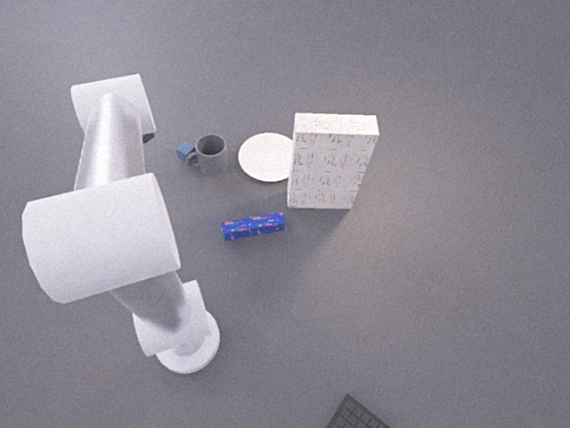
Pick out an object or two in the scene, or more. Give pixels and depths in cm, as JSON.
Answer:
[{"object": "box", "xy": [253, 226], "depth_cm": 99.6}, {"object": "mug", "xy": [209, 149], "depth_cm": 114.6}, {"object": "block", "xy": [185, 151], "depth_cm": 112.0}, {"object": "plate", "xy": [266, 156], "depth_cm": 117.3}]

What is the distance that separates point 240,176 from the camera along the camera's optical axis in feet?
3.714

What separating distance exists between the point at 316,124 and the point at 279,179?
0.989ft

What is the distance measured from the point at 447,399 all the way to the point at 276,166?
2.458ft

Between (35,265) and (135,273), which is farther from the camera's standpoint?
(135,273)

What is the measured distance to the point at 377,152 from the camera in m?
1.212

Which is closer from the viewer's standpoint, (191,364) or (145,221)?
(145,221)

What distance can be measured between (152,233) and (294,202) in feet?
2.370

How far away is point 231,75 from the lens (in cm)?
137.2

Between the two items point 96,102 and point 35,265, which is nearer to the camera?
point 35,265

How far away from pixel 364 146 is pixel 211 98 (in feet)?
2.179

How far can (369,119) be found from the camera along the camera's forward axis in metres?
0.857

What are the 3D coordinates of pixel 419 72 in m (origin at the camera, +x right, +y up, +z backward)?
(0.517, 0.540, -1.441)

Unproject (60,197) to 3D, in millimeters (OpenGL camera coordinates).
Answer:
(-219, 16, -366)

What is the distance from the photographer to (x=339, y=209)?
108.9cm

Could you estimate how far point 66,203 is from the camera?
13.96 inches

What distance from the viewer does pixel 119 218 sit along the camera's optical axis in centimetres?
35.2

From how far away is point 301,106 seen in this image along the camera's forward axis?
4.285 feet
